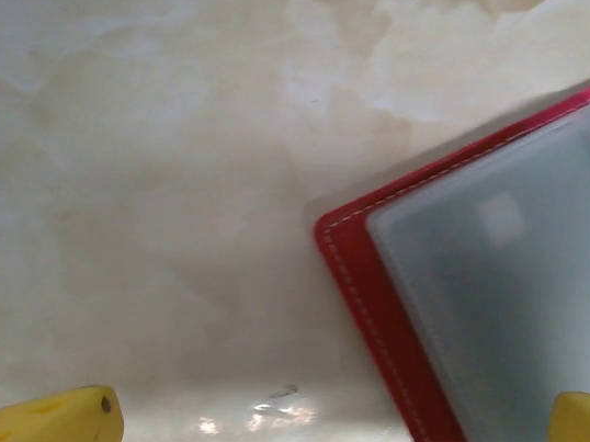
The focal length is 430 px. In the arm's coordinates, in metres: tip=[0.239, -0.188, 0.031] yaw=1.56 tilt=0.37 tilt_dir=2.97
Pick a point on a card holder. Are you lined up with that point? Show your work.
Card holder: at (512, 274)
Spot straight below the gripper: (330, 376)
Gap right in the image ≈ 0.046 m
Gap up in the image ≈ 0.027 m
Image right, in the arm's axes = (cos(yaw), sin(yaw)) = (cos(1.56), sin(1.56)) = (0.011, 1.000)
Image up, in the arm's axes = (-sin(yaw), cos(yaw)) = (-1.000, 0.011)
Move = gap right × image right + gap up × image up = 0.046 × (0.011, 1.000) + 0.027 × (-1.000, 0.011) = (-0.026, 0.046) m
New position = tip + move = (0.239, -0.188) + (-0.026, 0.046) = (0.213, -0.142) m
Length of the move = √((-0.026)² + 0.046²) = 0.053 m
Lined up (within 0.02 m)? 0.053 ≥ 0.02, so no
